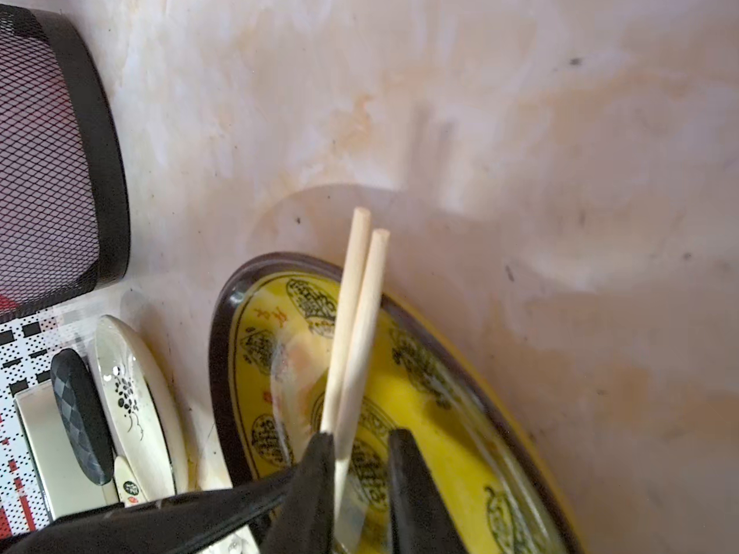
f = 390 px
Straight-line range from the fingertips to the sticks at (353, 323): three centimetres.
